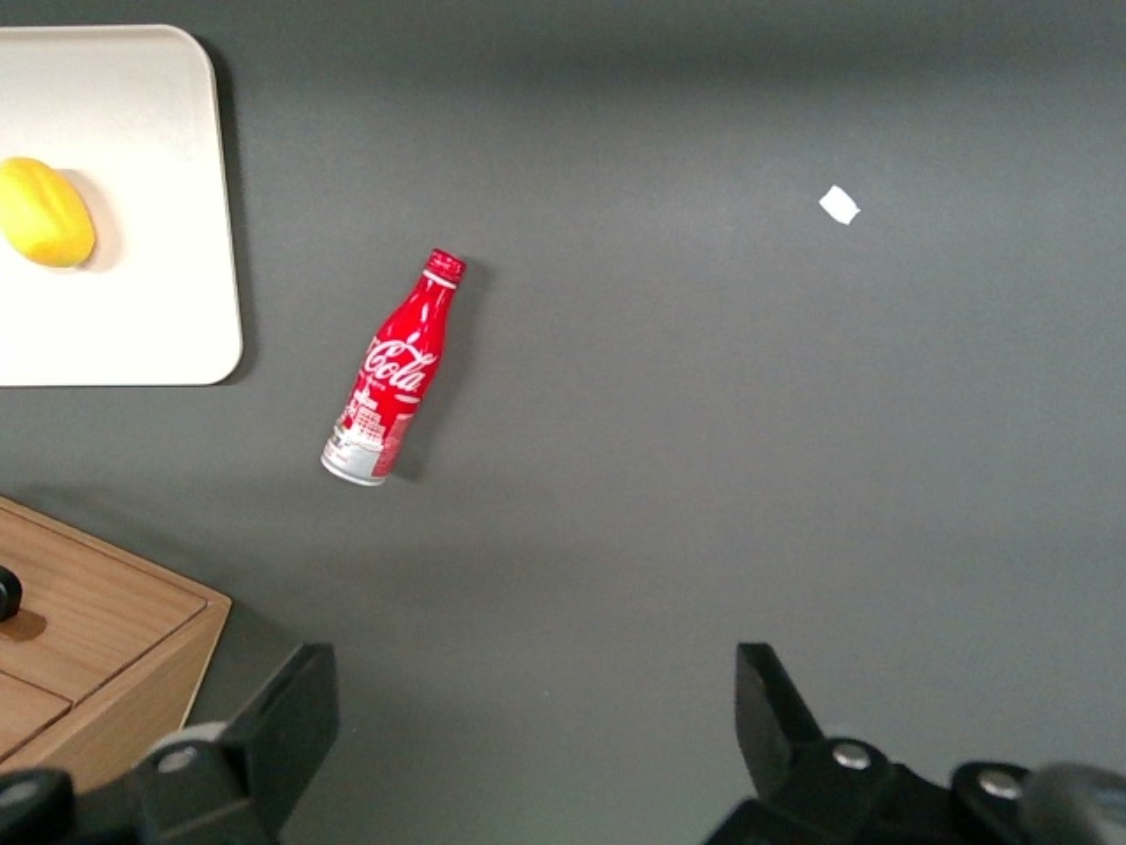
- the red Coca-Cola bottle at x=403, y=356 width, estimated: 51 millimeters
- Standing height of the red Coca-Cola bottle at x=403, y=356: 50 millimeters
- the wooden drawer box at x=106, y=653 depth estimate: 474 millimeters
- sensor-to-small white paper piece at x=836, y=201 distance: 519 millimeters
